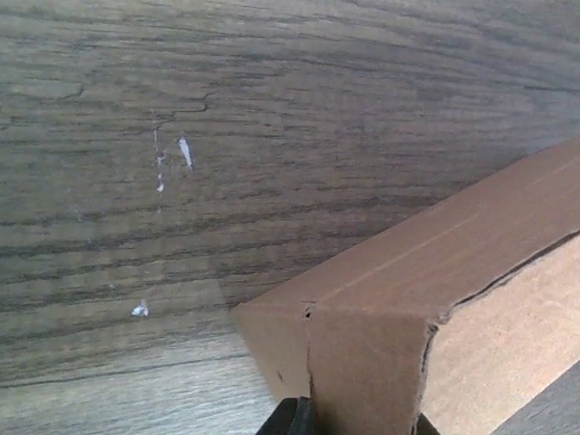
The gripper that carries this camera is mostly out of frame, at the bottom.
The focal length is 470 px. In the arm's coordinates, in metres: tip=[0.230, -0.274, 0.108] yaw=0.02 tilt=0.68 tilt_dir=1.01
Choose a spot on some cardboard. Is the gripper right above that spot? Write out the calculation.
Cardboard: pixel (515, 274)
Where the gripper would land: (347, 424)
Offset right in the image ≈ 0.041 m
Offset up in the image ≈ 0.031 m
Image right, in the arm's axes = (cos(yaw), sin(yaw)) = (cos(0.02), sin(0.02)) = (1.000, 0.020)
Image up, in the arm's axes = (-sin(yaw), cos(yaw)) = (-0.020, 1.000)
Move = offset right · image right + offset up · image up = 0.041 · (1.000, 0.020) + 0.031 · (-0.020, 1.000) = (0.040, 0.032) m
New position = tip + move = (0.230, -0.274) + (0.040, 0.032) = (0.270, -0.242) m
Length of the move = √(0.040² + 0.032²) = 0.051 m
Lined up (within 0.02 m)? 0.051 ≥ 0.02, so no
